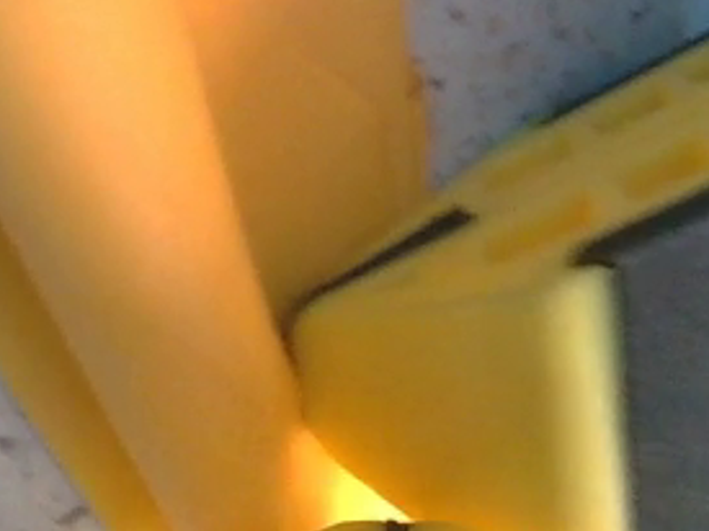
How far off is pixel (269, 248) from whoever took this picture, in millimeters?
Around 105 mm
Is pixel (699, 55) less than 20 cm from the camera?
Yes
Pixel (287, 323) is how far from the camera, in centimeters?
Around 10.7 cm
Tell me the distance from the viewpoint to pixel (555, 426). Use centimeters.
Around 7.9 cm
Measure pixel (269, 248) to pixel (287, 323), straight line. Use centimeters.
Around 0.8 cm
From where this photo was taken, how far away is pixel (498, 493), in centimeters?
Around 8.8 cm
